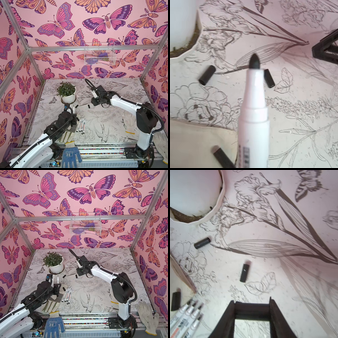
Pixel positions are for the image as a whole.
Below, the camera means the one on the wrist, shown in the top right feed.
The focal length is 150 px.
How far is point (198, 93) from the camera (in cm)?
24.3
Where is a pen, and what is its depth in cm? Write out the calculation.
Position in the image: (252, 126)
Opposite edges: (237, 142), (269, 143)
Size in the image = √((269 − 237)² + (143 − 142)²) = 32 px
True size ≈ 1.3 cm
Depth = focal length × true size / size in the image = 150 × 1.3 / 32 = 6.1 cm
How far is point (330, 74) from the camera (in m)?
0.38
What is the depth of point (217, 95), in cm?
25.3
